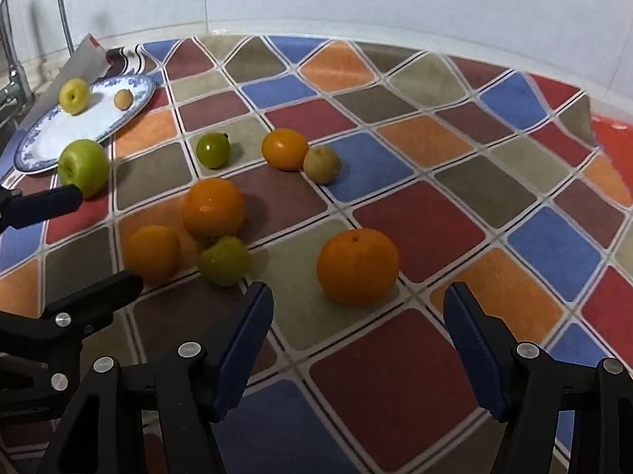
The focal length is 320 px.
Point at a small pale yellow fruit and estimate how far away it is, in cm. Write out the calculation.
Position in the image: (323, 163)
Opposite edges: (311, 179), (332, 148)
Size in pixels = √((332 - 311)² + (179 - 148)²) = 37 px
Actual size ≈ 2.5 cm
Distance = focal length · actual size / size in pixels = 320 · 2.5 / 37 = 21.6 cm
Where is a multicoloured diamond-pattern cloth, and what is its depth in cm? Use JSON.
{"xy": [478, 165], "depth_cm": 26.0}
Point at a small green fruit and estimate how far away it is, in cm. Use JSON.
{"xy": [214, 146], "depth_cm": 22.1}
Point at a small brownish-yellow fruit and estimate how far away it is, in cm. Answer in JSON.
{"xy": [121, 100], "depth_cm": 28.3}
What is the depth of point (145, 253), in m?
0.14
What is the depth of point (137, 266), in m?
0.14
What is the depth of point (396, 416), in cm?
12.3
